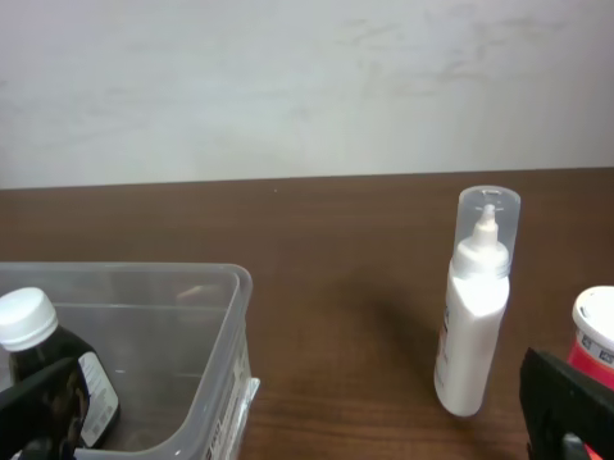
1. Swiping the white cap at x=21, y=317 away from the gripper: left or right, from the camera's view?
left
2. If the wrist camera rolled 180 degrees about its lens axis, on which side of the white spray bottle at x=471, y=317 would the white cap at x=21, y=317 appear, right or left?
right
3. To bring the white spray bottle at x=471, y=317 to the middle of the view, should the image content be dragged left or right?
left
